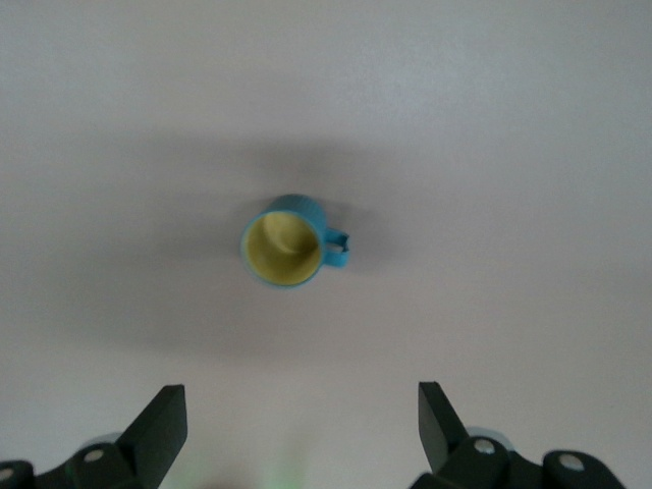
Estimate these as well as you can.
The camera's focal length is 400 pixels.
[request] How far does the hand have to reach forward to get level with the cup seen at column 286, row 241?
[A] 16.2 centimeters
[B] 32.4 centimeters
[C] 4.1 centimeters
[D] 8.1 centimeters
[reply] B
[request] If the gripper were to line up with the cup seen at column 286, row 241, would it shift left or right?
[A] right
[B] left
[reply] B
